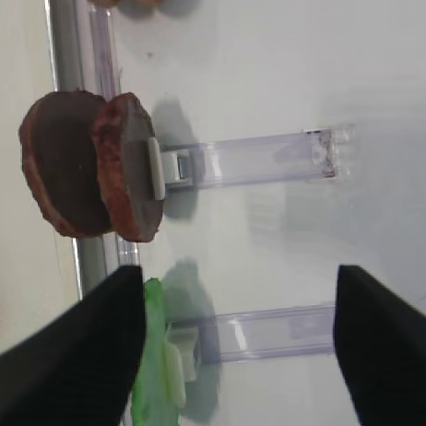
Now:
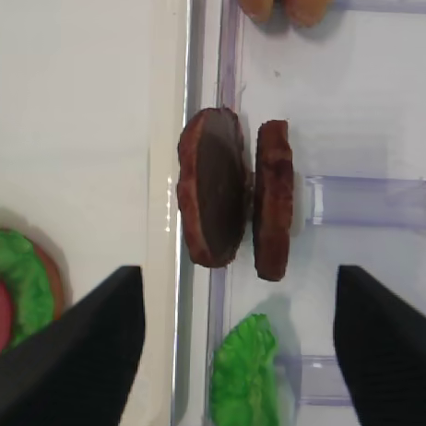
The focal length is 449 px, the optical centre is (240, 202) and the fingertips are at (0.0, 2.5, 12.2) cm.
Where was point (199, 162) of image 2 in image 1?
[36, 140]
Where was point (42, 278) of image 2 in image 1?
out of view
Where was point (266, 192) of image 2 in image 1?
[97, 157]
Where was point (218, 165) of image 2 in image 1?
[72, 143]
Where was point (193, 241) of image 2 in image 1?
[47, 213]
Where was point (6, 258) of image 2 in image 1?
out of view
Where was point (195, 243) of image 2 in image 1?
[50, 216]
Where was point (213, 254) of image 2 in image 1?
[74, 224]
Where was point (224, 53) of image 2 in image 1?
[97, 42]
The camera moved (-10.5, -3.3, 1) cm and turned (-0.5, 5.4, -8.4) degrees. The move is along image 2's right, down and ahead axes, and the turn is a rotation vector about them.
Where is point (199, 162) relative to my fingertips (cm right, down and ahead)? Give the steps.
In image 1: (36, 140)
Lens distortion: small
Without the rotation = (36, 140) rotated by (0.5, -5.4, 8.4) degrees = (-5, 99)
Parallax in x = -5 - 199 = -204 px
Pixels from centre = -5 - 240 = -245 px
Depth = (focal length * move right - pixels from centre * move ahead) / parallax = (449 * (-10.5) - (-245) * 1) / (-204) = (-4714.5 - (-245)) / (-204) = -4469.5 / (-204) = 21.9 cm
Right of the camera = (x - centre x) * depth / focal length = (199 - 240) * 21.9 / 449 = -2.0 cm
Down from the camera = (y - centre y) * depth / focal length = (162 - 202) * 21.9 / 449 = -2.0 cm
From the fingertips = (right, down, depth) - fingertips = (-2.0, -2.0, 21.9) - (0.0, 2.5, 12.2) = (-2.0, -4.5, 9.7) cm
Between the fingers? no
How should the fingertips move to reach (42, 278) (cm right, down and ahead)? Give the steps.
In image 1: out of view, so can't triangulate
Depth by eye: about 28.5 cm
Right of the camera: about -12.4 cm
Down from the camera: about 4.8 cm
From the fingertips = (right, down, depth) - fingertips = (-12.4, 4.8, 28.5) - (0.0, 2.5, 12.2) = (-12.4, 2.3, 16.3) cm
Between the fingers? no
